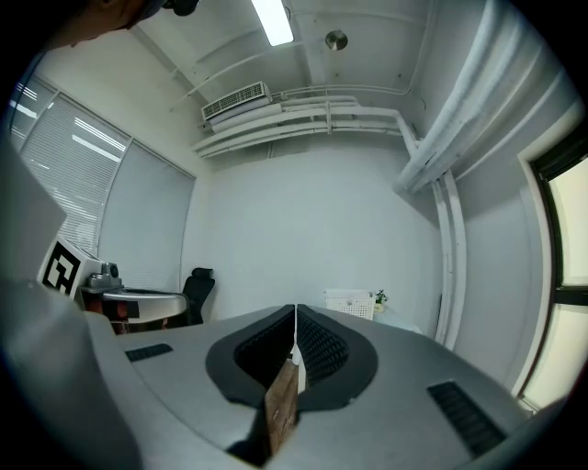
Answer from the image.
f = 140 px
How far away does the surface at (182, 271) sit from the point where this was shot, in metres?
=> 1.593
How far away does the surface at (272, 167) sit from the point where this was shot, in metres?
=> 1.805
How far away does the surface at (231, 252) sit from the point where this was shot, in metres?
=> 1.730
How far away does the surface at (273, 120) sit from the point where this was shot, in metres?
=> 1.348
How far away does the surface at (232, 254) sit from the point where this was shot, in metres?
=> 1.721
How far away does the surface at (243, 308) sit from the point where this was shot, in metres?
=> 1.565
